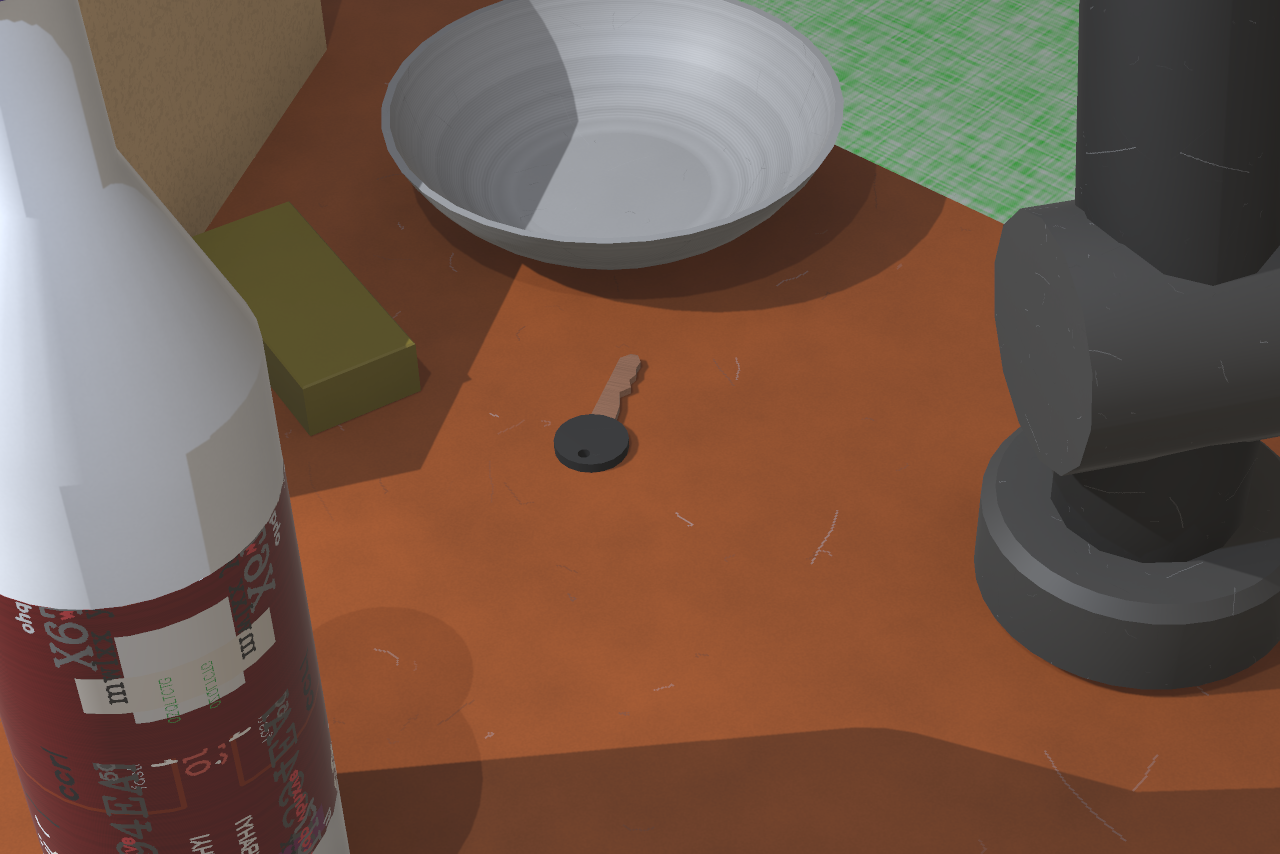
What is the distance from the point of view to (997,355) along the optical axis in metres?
0.776

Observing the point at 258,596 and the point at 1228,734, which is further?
the point at 1228,734

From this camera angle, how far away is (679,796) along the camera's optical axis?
2.094ft

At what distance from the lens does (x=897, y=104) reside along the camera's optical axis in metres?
2.319

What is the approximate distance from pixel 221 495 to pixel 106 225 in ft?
0.215

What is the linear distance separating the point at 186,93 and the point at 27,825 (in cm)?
28.2

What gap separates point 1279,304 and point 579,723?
0.226 meters

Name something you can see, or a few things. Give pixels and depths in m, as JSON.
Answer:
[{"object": "block", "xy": [313, 319], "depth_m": 0.764}]

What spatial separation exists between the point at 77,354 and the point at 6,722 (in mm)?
121

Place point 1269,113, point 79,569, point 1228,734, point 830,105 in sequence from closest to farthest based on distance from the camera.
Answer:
point 79,569
point 1269,113
point 1228,734
point 830,105

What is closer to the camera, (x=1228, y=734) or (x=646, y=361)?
(x=1228, y=734)

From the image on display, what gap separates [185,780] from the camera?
52.9 centimetres

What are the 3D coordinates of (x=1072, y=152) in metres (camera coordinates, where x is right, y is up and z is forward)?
(0.423, 0.268, 2.251)

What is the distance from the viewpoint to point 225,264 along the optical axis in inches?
31.00

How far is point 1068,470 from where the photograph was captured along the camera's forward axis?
0.618 m

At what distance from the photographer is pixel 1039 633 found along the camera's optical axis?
663 millimetres

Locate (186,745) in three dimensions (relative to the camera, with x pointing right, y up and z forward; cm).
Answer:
(-10.3, -7.2, 52.2)

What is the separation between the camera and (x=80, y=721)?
1.685ft
